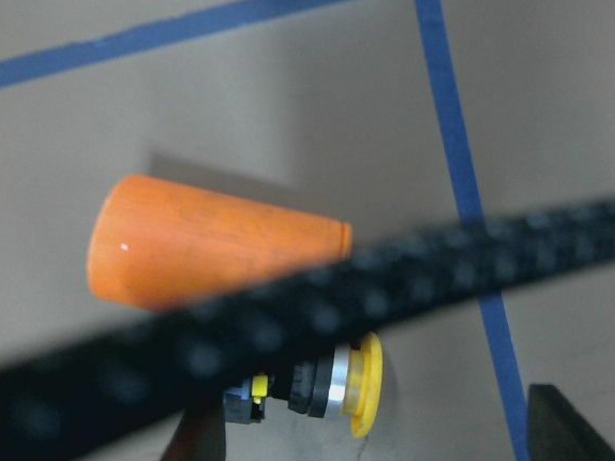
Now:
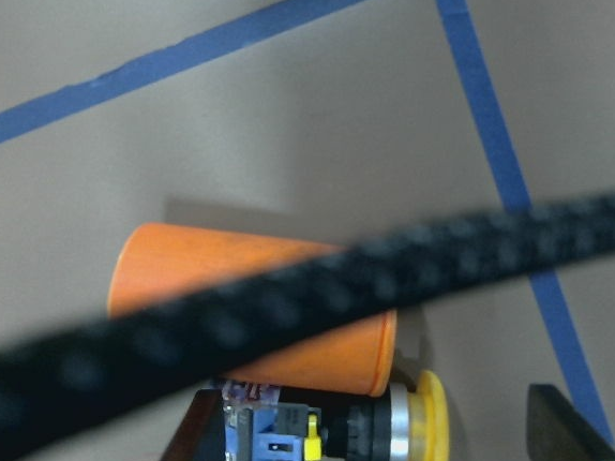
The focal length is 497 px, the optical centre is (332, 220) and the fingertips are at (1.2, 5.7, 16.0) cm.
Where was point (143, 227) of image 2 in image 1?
[129, 178]
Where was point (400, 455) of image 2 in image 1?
[336, 400]
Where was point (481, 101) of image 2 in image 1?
[445, 101]
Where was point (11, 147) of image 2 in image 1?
[12, 92]
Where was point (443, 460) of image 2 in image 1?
[372, 407]
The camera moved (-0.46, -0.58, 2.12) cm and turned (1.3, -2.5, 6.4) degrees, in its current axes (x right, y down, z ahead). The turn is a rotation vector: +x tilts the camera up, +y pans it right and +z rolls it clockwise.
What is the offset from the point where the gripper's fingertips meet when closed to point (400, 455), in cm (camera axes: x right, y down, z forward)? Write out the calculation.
In image 1: (336, 400)
Lens distortion: small
With the camera's turn undone = (336, 400) rotated by (-1.3, 2.5, -6.4) degrees = (379, 410)
Shift in y = 410 - 455 = -45 px
Pixels from centre = 410 - 220 = 190 px
Depth = (focal length * move down - pixels from centre * move ahead) / shift = (497 * (-0.58) - 190 * 2.12) / (-45) = (-288.26 - 402.8) / (-45) = -691.06 / (-45) = 15.4 cm
Right of the camera = (x - centre x) * depth / focal length = (400 - 332) * 15.4 / 497 = 2.1 cm
Down from the camera = (y - centre y) * depth / focal length = (455 - 220) * 15.4 / 497 = 7.3 cm
From the fingertips = (right, down, depth) - fingertips = (2.1, 7.3, 15.4) - (1.2, 5.7, 16.0) = (0.9, 1.6, -0.6) cm
Would closing now pinch that exact spot? maybe
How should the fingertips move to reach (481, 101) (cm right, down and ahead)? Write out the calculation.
In image 1: (445, 101)
Lens distortion: small
With the camera's turn undone = (445, 101) rotated by (-1.3, 2.5, -6.4) degrees = (454, 99)
Shift in x = 454 - 481 = -27 px
Pixels from centre = 454 - 332 = 122 px
Depth = (focal length * move right - pixels from centre * move ahead) / shift = (497 * (-0.46) - 122 * 2.12) / (-27) = (-228.62 - 258.64) / (-27) = -487.26 / (-27) = 18.0 cm
Right of the camera = (x - centre x) * depth / focal length = (481 - 332) * 18.0 / 497 = 5.4 cm
Down from the camera = (y - centre y) * depth / focal length = (101 - 220) * 18.0 / 497 = -4.3 cm
From the fingertips = (right, down, depth) - fingertips = (5.4, -4.3, 18.0) - (1.2, 5.7, 16.0) = (4.2, -10.0, 2.0) cm
Would closing now pinch that exact spot? no
